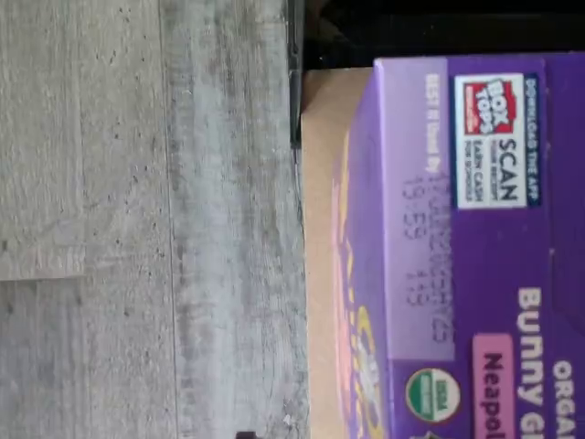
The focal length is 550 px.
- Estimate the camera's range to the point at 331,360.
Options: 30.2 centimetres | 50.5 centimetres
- 30.2 centimetres
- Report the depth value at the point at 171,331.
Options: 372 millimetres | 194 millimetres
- 372 millimetres
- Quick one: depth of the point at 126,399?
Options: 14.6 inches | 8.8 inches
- 14.6 inches
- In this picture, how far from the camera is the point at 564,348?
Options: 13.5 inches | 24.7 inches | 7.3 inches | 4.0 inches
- 4.0 inches
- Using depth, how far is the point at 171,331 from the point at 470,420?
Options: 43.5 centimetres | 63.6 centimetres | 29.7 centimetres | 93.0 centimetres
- 29.7 centimetres
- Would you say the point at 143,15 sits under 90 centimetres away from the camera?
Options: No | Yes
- Yes
